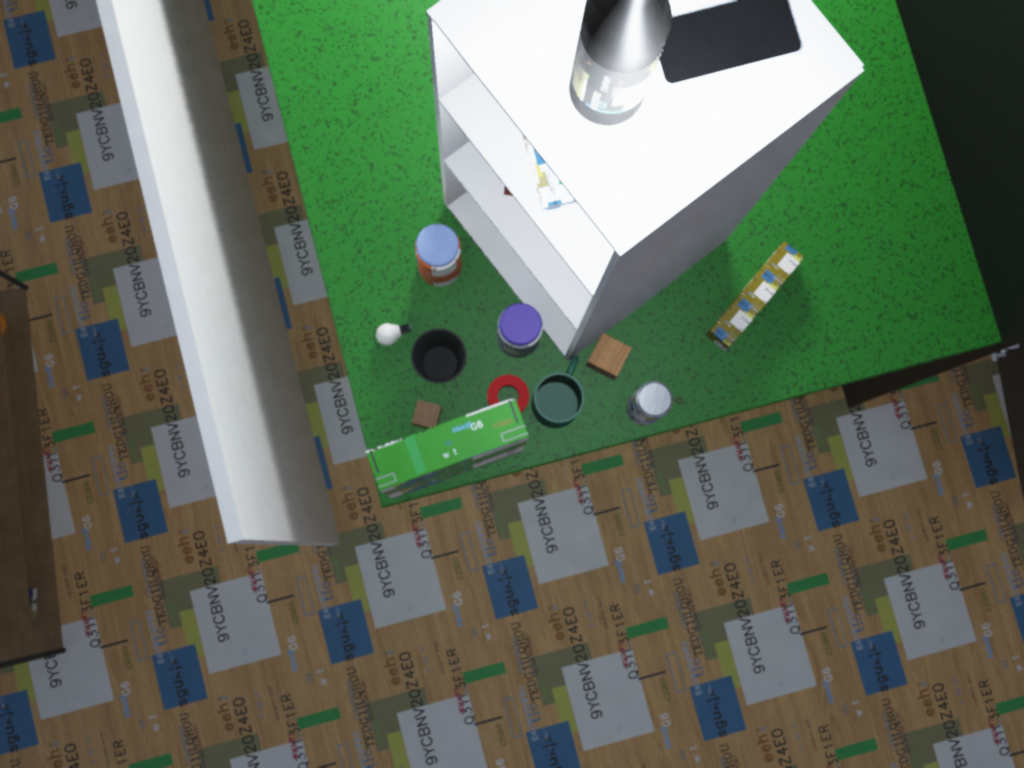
How far from the camera would you say the mug at column 558, row 398 is?
~2.05 m

How far from the camera would you say the box at column 754, row 296 is?
~2.03 m

How far from the camera would you say the bulb at column 391, row 333 is?
~2.03 m

How far from the camera would you say the cup at column 438, row 355 is?
~2.05 m

How far from the camera would you say the spot at pixel column 619, row 446 is?
~2.93 m

